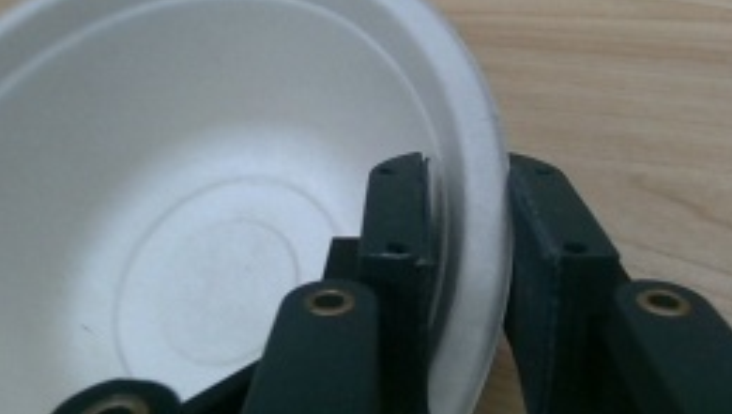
**Does pixel (57, 85) sit beyond the 7 centimeters mark from the camera? (Y/N)**
Y

**From this vantage point, how far off is the white paper bowl at (139, 237) in centimetres? Roughly is fine. Reply in plain English.**
The white paper bowl at (139, 237) lies at roughly 17 centimeters from the camera.

**How far back from the lens is pixel (587, 229) in centimetres? Roughly is fine. Reply in plain English.**
Measured from the camera, pixel (587, 229) is 8 centimeters away.

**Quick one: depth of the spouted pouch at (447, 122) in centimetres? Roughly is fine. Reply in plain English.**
I don't see a spouted pouch.

